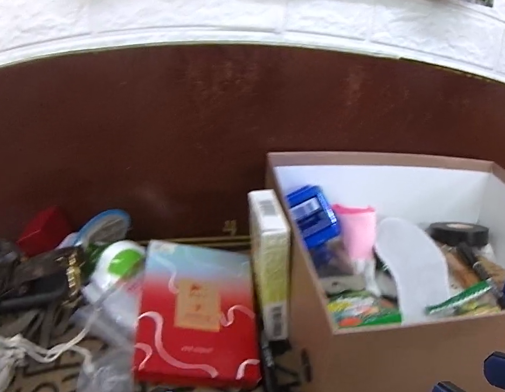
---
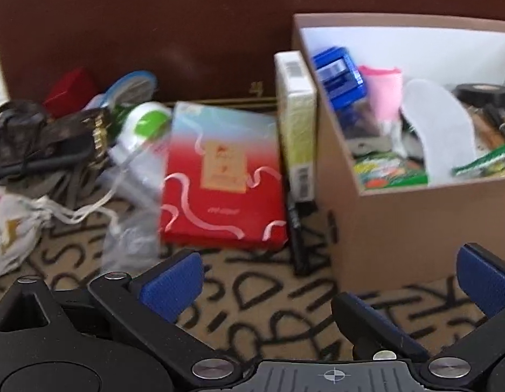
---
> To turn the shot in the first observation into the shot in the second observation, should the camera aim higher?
no
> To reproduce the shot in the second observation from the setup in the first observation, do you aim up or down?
down
